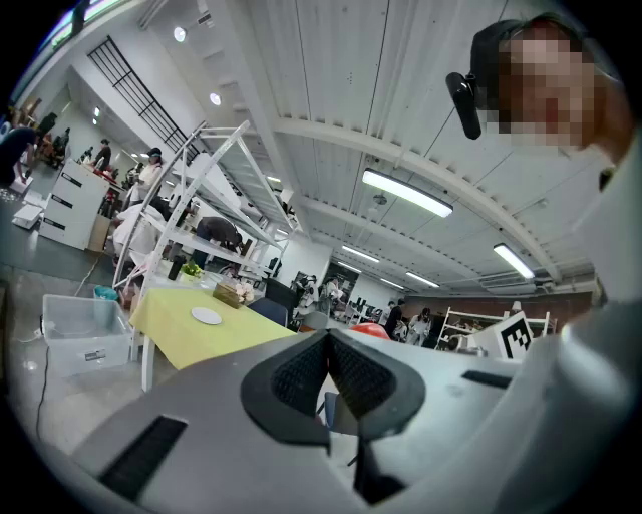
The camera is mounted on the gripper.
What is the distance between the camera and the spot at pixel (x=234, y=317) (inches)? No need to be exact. ~31 in
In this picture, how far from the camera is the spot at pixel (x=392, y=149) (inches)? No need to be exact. ~56 in
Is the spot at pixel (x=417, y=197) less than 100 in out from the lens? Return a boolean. true
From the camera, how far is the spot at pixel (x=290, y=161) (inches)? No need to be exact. ~94 in
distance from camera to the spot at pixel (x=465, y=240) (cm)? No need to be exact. ~231 cm
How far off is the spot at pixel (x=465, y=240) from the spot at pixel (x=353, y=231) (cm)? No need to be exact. ~281 cm
